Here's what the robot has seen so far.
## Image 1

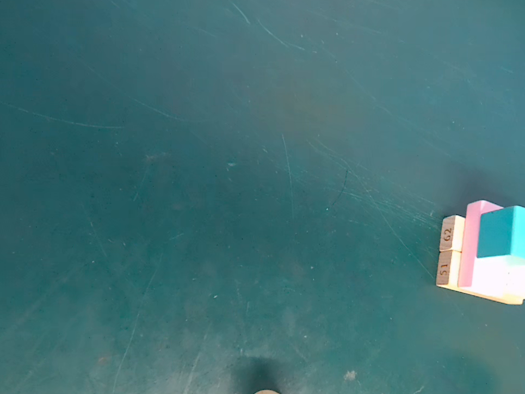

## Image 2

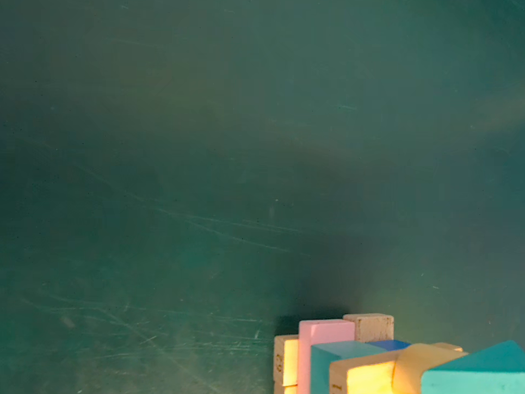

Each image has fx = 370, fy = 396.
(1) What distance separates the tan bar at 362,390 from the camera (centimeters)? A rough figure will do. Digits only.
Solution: 14
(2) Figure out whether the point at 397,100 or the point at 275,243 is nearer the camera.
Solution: point at 275,243
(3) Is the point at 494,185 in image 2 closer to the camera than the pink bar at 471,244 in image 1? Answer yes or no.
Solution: No.
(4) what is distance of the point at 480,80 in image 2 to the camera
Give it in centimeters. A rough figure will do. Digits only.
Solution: 30
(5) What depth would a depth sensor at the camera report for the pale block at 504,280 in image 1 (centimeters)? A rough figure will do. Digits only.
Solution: 23
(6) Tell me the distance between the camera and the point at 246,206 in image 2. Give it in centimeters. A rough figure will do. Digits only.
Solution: 21
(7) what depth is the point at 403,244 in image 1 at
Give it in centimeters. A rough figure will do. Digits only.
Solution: 25
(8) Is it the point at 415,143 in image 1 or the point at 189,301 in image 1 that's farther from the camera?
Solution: point at 415,143 in image 1
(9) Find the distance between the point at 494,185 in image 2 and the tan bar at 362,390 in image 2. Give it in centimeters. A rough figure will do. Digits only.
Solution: 24
